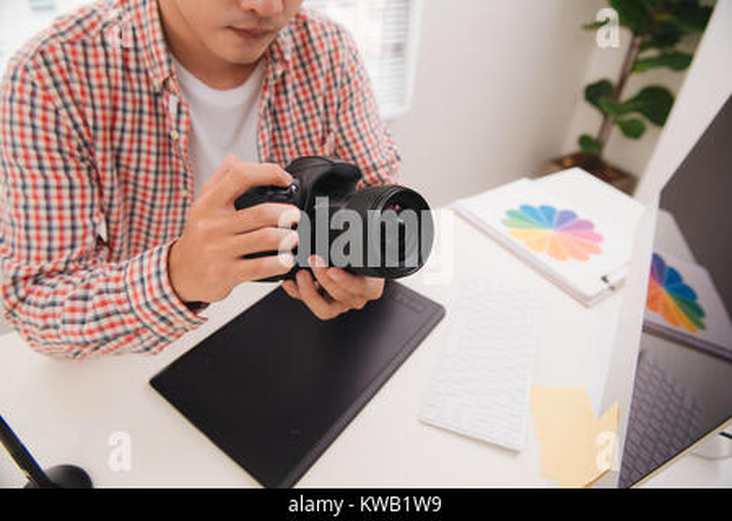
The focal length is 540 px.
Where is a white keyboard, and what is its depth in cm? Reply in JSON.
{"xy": [487, 363], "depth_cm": 50.0}
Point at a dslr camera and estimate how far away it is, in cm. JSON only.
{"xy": [350, 220], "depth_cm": 39.9}
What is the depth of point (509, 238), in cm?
64.5
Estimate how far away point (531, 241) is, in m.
0.644
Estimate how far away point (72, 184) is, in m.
0.517
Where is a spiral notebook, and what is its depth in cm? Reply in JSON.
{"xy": [557, 235], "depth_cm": 65.8}
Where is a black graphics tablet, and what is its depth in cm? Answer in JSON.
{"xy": [293, 376], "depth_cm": 46.9}
